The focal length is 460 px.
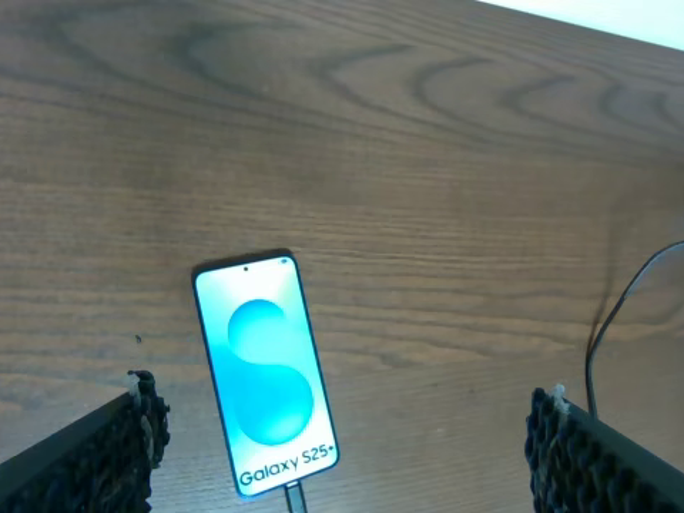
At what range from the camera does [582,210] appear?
1.538 feet

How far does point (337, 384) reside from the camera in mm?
350

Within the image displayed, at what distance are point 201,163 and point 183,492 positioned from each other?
0.23 metres

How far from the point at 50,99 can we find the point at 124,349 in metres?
0.17

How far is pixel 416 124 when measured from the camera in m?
0.41

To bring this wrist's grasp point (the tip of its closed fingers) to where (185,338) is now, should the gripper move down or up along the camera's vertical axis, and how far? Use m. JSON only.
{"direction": "down", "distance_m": 0.022}

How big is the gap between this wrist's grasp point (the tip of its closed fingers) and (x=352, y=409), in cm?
26.9

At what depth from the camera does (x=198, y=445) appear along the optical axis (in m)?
0.31

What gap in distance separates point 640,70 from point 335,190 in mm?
430

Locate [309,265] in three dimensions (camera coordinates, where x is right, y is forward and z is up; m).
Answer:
(-0.025, 0.357, -0.007)

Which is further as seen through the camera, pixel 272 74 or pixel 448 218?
pixel 448 218

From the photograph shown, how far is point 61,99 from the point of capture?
0.31 metres

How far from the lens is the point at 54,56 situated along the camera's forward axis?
1.033 feet

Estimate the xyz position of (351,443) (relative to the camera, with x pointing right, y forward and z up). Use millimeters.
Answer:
(7, 347, -141)

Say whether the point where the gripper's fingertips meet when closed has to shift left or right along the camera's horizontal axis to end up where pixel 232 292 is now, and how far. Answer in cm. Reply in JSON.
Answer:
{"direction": "left", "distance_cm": 7.6}

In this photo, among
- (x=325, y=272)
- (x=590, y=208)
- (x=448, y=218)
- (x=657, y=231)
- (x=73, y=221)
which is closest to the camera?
(x=73, y=221)

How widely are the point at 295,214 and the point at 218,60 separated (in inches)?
5.19

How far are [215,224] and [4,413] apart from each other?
171mm

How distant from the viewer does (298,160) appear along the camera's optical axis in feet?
1.20

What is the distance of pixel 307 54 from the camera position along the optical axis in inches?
15.09

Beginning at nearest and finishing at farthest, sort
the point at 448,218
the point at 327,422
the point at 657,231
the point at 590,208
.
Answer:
the point at 327,422 → the point at 448,218 → the point at 590,208 → the point at 657,231

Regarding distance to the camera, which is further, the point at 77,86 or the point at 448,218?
the point at 448,218

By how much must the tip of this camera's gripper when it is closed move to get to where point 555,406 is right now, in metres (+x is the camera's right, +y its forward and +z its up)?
(0.042, -0.003, 0.004)

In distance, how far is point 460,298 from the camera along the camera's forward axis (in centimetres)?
40.1

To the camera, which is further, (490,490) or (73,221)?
(490,490)

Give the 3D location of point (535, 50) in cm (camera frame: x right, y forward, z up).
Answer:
(20.3, 48.1, 21.7)

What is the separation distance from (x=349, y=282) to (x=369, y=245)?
35 millimetres
